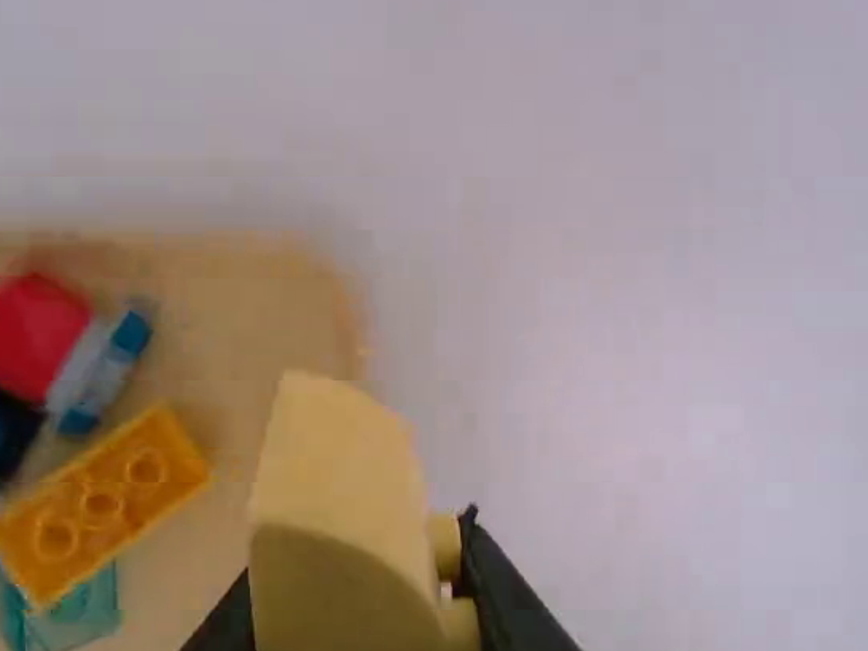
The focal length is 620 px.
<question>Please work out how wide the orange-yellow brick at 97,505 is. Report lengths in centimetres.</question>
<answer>3.2 centimetres</answer>
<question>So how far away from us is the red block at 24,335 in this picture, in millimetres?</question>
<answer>194 millimetres</answer>
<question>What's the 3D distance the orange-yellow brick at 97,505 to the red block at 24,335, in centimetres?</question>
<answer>5.8 centimetres</answer>
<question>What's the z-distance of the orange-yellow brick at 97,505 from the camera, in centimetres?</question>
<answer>19.7 centimetres</answer>
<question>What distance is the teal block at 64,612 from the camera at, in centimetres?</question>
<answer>21.5 centimetres</answer>
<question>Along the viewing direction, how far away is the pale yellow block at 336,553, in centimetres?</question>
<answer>6.3 centimetres</answer>
